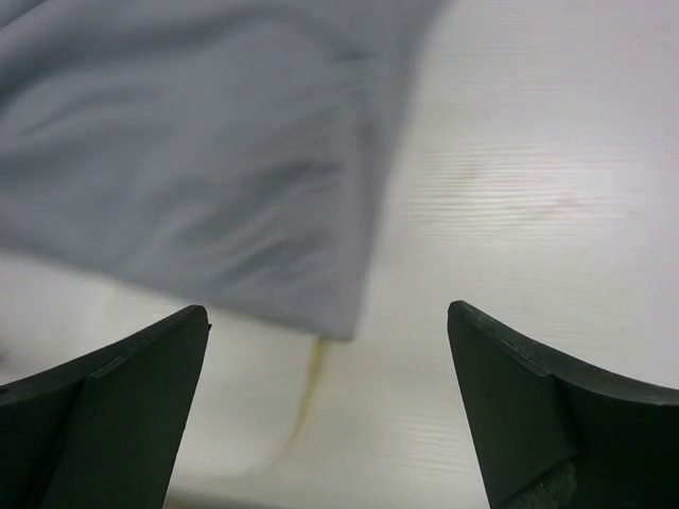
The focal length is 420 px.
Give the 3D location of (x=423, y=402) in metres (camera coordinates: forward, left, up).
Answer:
(0.291, -0.057, -0.101)

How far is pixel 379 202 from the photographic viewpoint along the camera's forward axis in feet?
0.997

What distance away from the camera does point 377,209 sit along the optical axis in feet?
0.997

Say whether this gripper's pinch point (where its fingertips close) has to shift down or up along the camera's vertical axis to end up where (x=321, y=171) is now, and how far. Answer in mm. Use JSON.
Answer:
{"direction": "up", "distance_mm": 83}

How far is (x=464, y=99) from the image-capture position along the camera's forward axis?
294 mm

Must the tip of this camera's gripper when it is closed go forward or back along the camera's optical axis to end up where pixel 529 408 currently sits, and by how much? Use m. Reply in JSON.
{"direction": "back", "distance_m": 0.064}

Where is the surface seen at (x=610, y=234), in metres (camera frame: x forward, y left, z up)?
(0.271, -0.176, 0.015)

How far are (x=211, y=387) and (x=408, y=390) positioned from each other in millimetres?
151

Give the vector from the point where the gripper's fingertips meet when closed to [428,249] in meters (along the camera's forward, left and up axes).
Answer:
(0.146, -0.066, 0.025)

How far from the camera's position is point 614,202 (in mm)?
272

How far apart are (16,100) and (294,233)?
23.7cm

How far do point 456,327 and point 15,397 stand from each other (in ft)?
0.381

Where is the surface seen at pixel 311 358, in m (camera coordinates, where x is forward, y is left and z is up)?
(0.308, 0.022, -0.074)

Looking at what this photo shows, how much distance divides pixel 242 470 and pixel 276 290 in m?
0.139

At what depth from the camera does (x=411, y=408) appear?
292 mm

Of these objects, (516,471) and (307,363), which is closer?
(516,471)

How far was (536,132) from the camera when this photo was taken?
0.283 m

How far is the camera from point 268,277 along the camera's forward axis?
0.316 meters

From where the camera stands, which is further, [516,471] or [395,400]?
[395,400]

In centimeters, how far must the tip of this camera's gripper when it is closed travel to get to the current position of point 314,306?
16.2

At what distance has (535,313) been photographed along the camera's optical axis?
10.99 inches

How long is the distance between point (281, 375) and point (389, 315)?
0.093m

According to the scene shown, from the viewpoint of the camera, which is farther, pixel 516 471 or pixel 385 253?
pixel 385 253

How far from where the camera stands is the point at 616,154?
272mm

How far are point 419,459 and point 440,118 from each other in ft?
0.788
